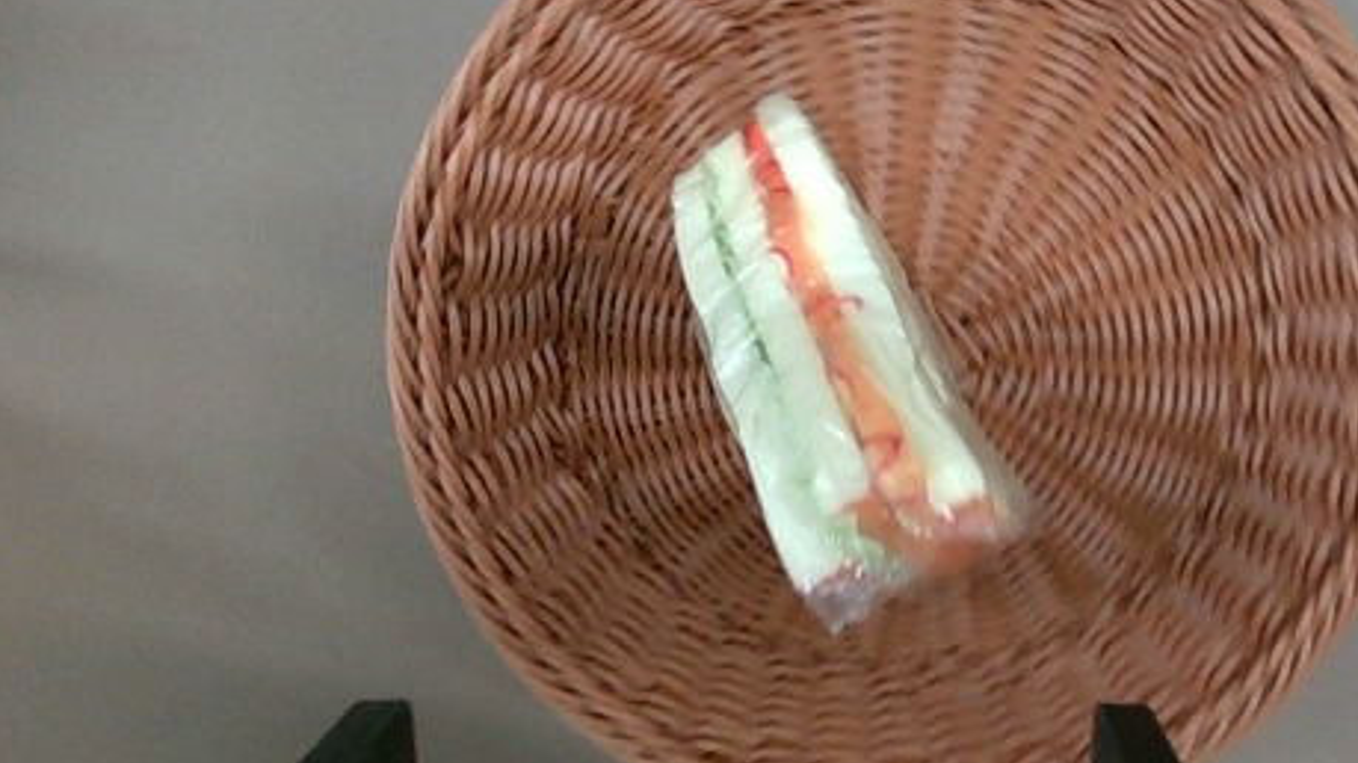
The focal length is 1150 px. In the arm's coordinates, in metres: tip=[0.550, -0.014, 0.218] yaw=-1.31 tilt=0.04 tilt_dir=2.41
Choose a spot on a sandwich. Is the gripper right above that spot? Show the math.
Sandwich: pixel (838, 368)
Going straight down, the gripper lands at: (805, 512)
Gap right in the picture: about 0.006 m
Gap up in the picture: about 0.027 m
Picture right, in the arm's axes = (cos(yaw), sin(yaw)) = (cos(-1.31), sin(-1.31)) = (0.258, -0.966)
Picture up, in the arm's axes = (-sin(yaw), cos(yaw)) = (0.966, 0.258)
Move = gap right * picture right + gap up * picture up = 0.006 * (0.258, -0.966) + 0.027 * (0.966, 0.258) = (0.028, 0.001) m
Target = tip + move = (0.550, -0.014) + (0.028, 0.001) = (0.578, -0.013) m
Length of the move = sqrt(0.028^2 + 0.001^2) = 0.028 m
Lined up (within 0.02 m)? 0.028 >= 0.02, so no
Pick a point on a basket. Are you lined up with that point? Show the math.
Basket: pixel (1244, 368)
Going straight down, the gripper lands at: (805, 512)
Gap right in the picture: about 0.129 m
Gap up in the picture: about 0.009 m
Picture right, in the arm's axes = (cos(yaw), sin(yaw)) = (cos(-1.31), sin(-1.31)) = (0.258, -0.966)
Picture up, in the arm's axes = (-sin(yaw), cos(yaw)) = (0.966, 0.258)
Move = gap right * picture right + gap up * picture up = 0.129 * (0.258, -0.966) + 0.009 * (0.966, 0.258) = (0.042, -0.122) m
Target = tip + move = (0.550, -0.014) + (0.042, -0.122) = (0.592, -0.136) m
Length of the move = sqrt(0.042^2 + (-0.122)^2) = 0.129 m
Lined up (within 0.02 m)? 0.129 >= 0.02, so no
